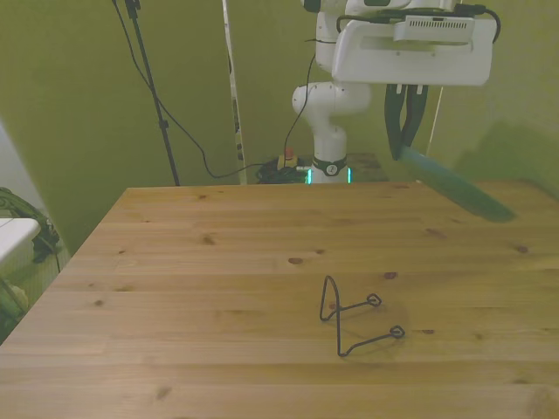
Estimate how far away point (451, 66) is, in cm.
42.6
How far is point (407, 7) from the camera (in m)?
0.389
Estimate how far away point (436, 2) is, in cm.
38.3
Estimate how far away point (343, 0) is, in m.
0.800
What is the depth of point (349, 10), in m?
0.412
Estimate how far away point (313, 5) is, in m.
0.814
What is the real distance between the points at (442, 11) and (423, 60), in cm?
5.4
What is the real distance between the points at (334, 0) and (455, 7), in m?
0.470
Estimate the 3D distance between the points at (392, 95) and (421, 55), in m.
0.056
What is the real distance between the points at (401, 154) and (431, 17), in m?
0.167
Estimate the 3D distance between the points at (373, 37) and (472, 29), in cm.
12.0
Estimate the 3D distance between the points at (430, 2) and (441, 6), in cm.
1.5
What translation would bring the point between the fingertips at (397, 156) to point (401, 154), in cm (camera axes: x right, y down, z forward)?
0.2, -0.1, -0.9
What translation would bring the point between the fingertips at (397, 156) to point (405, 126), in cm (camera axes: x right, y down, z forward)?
0.3, -3.8, -2.2
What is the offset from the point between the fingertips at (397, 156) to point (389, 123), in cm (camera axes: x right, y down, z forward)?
-1.6, -4.3, -1.6
